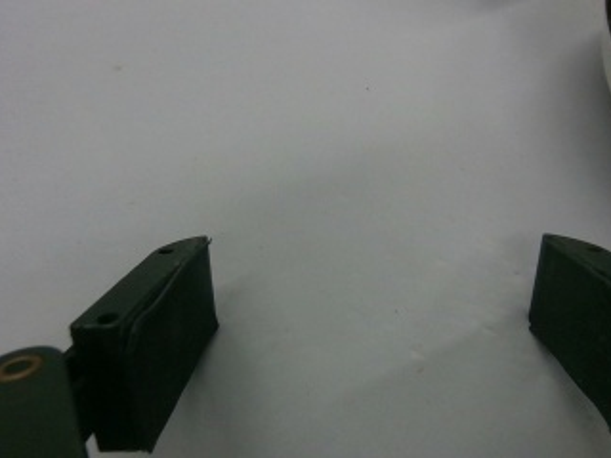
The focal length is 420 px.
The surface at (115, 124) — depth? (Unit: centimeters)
14.2 cm.
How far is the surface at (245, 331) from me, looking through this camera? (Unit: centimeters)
10.3 cm.
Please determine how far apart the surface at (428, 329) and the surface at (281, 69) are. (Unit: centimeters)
10.3 cm.
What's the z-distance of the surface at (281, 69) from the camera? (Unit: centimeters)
14.9 cm.
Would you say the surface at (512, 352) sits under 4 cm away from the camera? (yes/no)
No.
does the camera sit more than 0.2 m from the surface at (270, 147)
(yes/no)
No.
